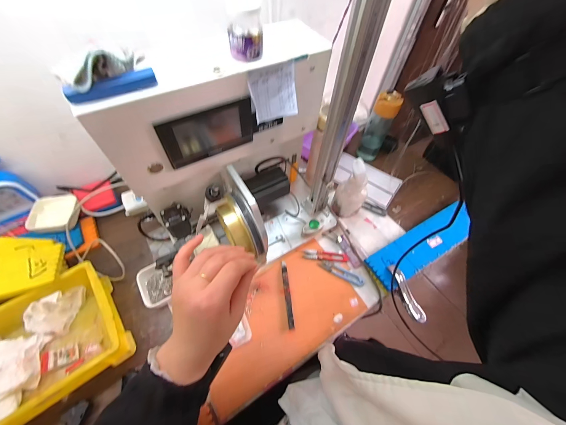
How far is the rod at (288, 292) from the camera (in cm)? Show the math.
Endpoints: (283, 262), (291, 329)
Physical size: about 13.7 cm
Size in the image = sqrt((291 - 283)^2 + (329 - 262)^2) = 67 px
Focal length: about 240 px
Distance from the camera = focal length * physical size / size in the image = 240 * 13.7 / 67 = 49.1 cm
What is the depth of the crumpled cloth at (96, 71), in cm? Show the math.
Endpoints: (62, 84), (132, 51)
Physical size: about 8.1 cm
Size in the image = sqrt((132 - 62)^2 + (84 - 51)^2) = 77 px
Distance from the camera = focal length * physical size / size in the image = 240 * 8.1 / 77 = 25.2 cm
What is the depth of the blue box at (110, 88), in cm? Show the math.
Endpoints: (65, 96), (156, 77)
Physical size: about 10.3 cm
Size in the image = sqrt((156 - 65)^2 + (96 - 77)^2) = 93 px
Distance from the camera = focal length * physical size / size in the image = 240 * 10.3 / 93 = 26.6 cm
